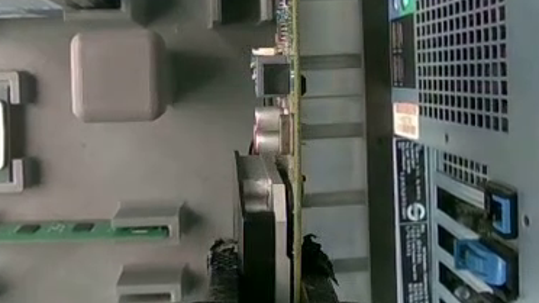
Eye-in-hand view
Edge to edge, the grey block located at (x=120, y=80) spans 3.1 cm.
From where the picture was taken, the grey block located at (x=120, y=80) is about 18.1 cm away.
